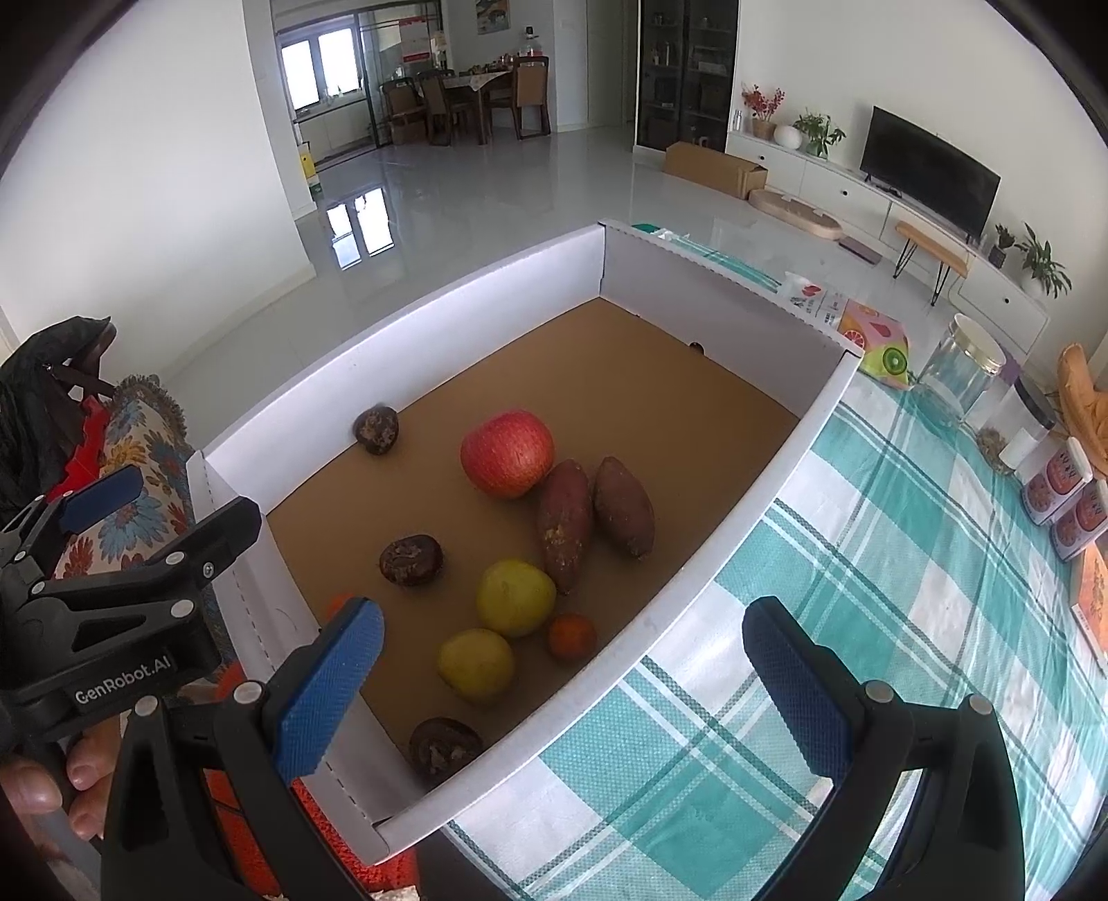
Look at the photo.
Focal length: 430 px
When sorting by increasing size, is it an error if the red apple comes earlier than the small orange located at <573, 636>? yes
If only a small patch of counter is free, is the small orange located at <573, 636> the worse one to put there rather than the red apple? no
